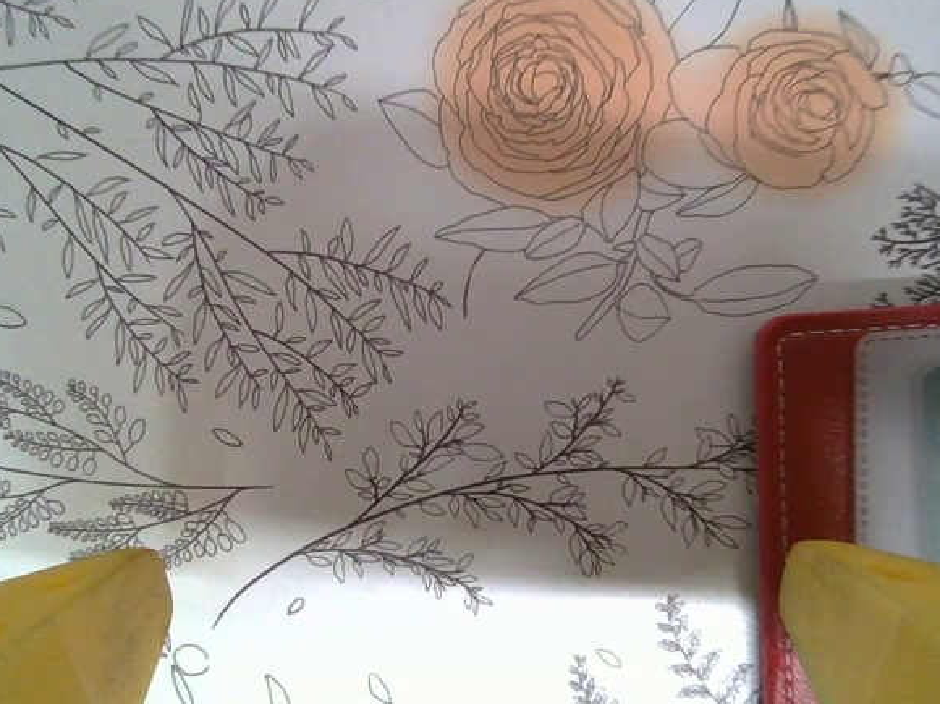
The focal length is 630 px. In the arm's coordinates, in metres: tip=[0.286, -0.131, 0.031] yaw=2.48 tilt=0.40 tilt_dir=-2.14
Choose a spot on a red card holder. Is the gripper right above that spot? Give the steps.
Red card holder: pixel (804, 350)
Spot straight below the gripper: (481, 528)
Offset right in the image: about 0.052 m
Offset up in the image: about 0.032 m
Image right, in the arm's axes = (cos(yaw), sin(yaw)) = (cos(2.48), sin(2.48)) = (-0.789, 0.614)
Image up, in the arm's axes = (-sin(yaw), cos(yaw)) = (-0.614, -0.789)
Move = offset right * image right + offset up * image up = 0.052 * (-0.789, 0.614) + 0.032 * (-0.614, -0.789) = (-0.061, 0.007) m
Goal = tip + move = (0.286, -0.131) + (-0.061, 0.007) = (0.225, -0.124) m
Length of the move = sqrt((-0.061)^2 + 0.007^2) = 0.061 m
Lined up (within 0.02 m)? 0.061 >= 0.02, so no
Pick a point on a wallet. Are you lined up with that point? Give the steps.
Wallet: pixel (866, 390)
Spot straight below the gripper: (481, 528)
Offset right in the image: about 0.062 m
Offset up in the image: about 0.026 m
Image right, in the arm's axes = (cos(yaw), sin(yaw)) = (cos(2.48), sin(2.48)) = (-0.789, 0.614)
Image up, in the arm's axes = (-sin(yaw), cos(yaw)) = (-0.614, -0.789)
Move = offset right * image right + offset up * image up = 0.062 * (-0.789, 0.614) + 0.026 * (-0.614, -0.789) = (-0.065, 0.018) m
Goal = tip + move = (0.286, -0.131) + (-0.065, 0.018) = (0.221, -0.113) m
Length of the move = sqrt((-0.065)^2 + 0.018^2) = 0.067 m
Lined up (within 0.02 m)? 0.067 >= 0.02, so no
